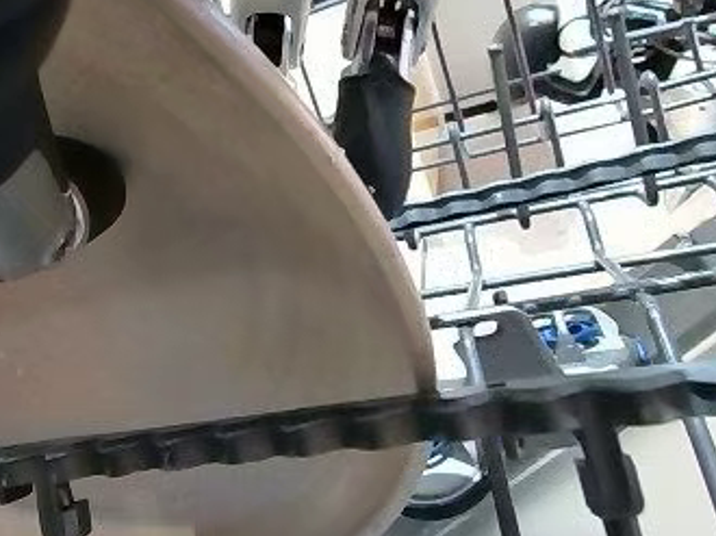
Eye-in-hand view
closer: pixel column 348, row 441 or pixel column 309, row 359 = Pixel column 348, row 441.
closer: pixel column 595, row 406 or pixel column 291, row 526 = Pixel column 595, row 406.
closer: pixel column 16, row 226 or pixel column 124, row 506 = Pixel column 16, row 226.
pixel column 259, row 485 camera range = 7.1 in.
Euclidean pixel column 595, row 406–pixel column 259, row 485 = 4.2 in.
